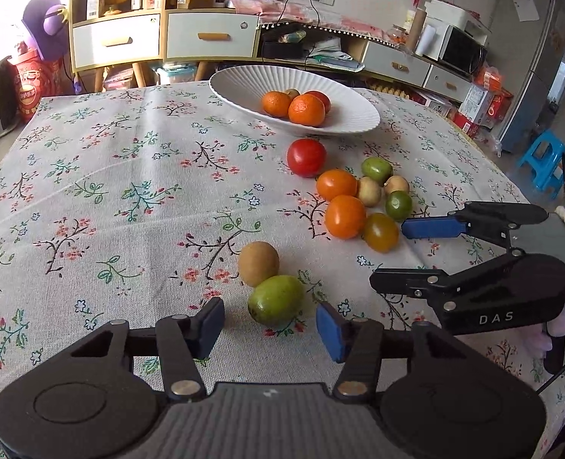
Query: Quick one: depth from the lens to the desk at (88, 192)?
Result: 0.195 m.
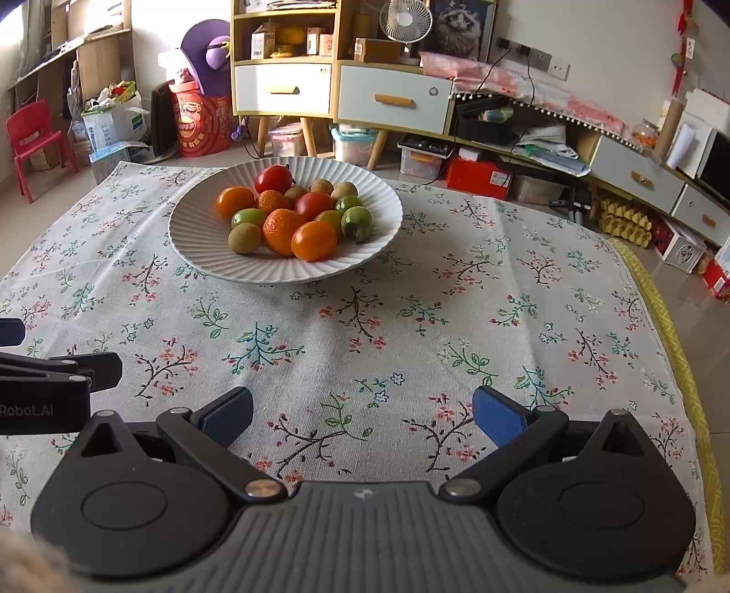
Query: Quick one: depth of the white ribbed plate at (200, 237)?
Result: 0.259 m.
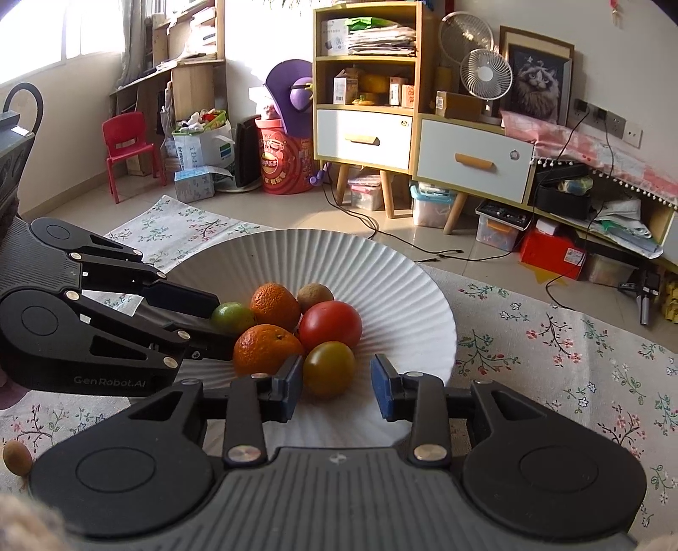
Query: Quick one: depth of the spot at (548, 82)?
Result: 0.726 m.
